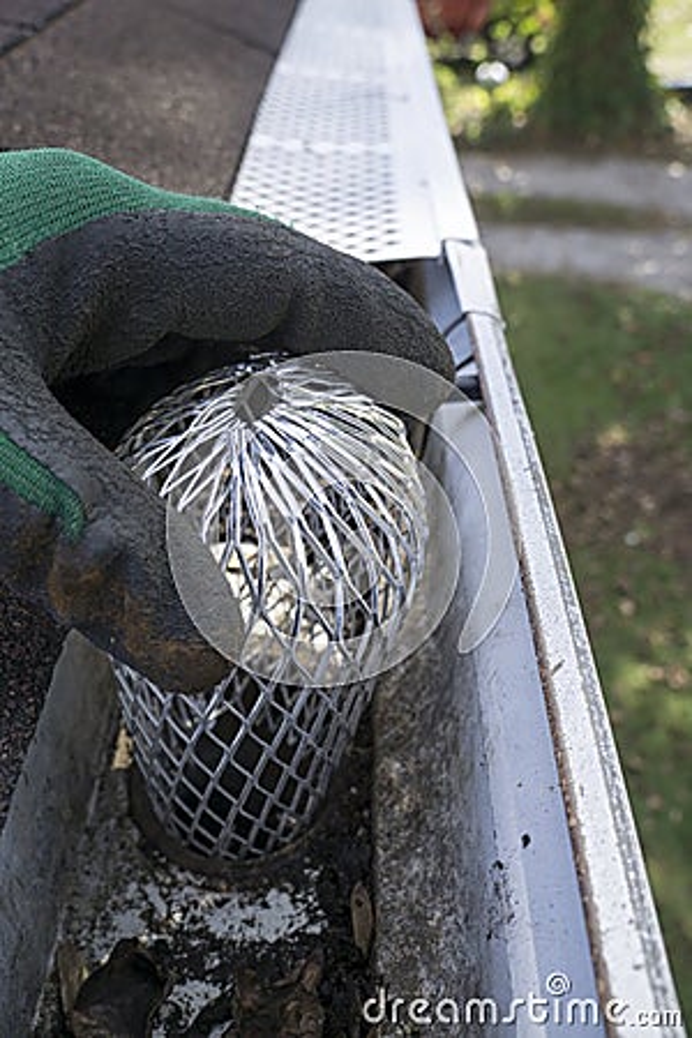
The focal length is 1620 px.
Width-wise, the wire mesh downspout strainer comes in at 7 cm.
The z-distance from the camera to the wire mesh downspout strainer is 35 cm.
